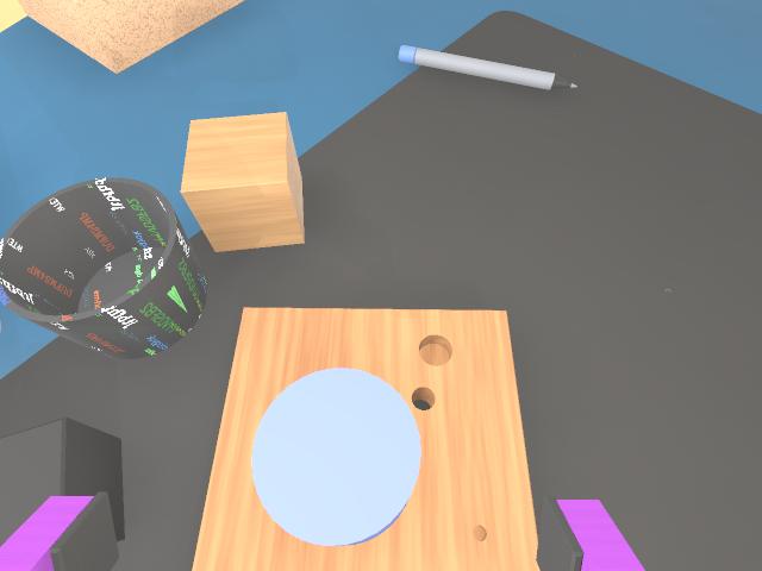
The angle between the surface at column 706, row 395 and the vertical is 90°.
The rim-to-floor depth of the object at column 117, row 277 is 4.3 cm.
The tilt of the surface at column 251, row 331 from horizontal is 0°.
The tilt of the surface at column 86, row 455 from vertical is 0°.
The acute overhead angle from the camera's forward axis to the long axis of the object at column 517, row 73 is 70°.
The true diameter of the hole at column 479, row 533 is 0.5 cm.
